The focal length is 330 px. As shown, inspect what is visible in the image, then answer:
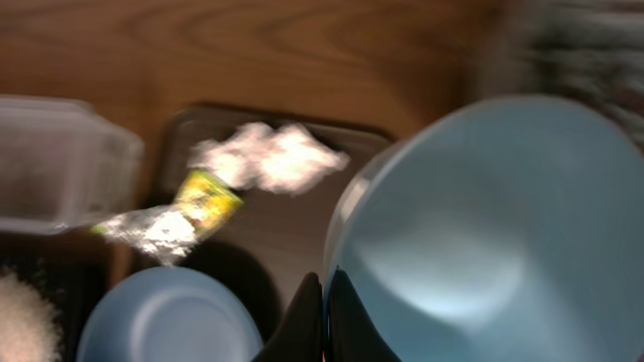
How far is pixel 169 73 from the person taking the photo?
42.5 cm

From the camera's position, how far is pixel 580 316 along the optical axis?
0.426 feet

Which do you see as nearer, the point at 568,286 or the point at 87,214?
the point at 568,286

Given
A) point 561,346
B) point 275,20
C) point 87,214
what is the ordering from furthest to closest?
point 275,20 → point 87,214 → point 561,346

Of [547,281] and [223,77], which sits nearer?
[547,281]

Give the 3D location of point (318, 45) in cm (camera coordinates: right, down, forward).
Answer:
(-0.1, -16.4, 39.9)

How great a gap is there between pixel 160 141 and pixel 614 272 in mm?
435

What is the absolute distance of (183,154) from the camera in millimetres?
404

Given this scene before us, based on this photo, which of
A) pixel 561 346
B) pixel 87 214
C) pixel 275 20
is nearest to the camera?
pixel 561 346

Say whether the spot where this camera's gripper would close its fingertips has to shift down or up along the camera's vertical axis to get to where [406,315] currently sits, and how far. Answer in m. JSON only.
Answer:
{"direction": "down", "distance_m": 0.021}

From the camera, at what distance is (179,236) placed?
37.8 centimetres

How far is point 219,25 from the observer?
423 mm

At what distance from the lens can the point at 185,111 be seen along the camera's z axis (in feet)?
1.355

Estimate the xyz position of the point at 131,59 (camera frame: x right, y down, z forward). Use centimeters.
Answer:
(-25.3, -16.2, 43.7)

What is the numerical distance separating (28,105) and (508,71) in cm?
56.9

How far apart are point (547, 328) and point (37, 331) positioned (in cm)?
52.9

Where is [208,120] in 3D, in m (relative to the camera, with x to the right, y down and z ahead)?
(-0.137, -0.074, 0.406)

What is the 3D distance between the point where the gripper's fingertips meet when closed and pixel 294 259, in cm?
28.0

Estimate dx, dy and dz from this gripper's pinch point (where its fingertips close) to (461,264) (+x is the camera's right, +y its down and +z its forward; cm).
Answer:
(6.1, 0.2, 4.4)

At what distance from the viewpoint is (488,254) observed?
0.140 metres

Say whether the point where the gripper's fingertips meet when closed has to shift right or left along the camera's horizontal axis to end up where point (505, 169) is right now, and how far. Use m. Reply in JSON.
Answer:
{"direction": "right", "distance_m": 0.074}

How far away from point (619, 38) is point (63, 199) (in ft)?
2.094

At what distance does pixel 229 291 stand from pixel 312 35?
31.6cm

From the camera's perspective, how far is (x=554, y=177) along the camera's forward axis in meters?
0.126

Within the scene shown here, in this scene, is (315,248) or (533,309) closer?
(533,309)

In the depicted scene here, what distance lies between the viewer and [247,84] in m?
0.406

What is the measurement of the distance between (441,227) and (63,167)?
48.1 centimetres
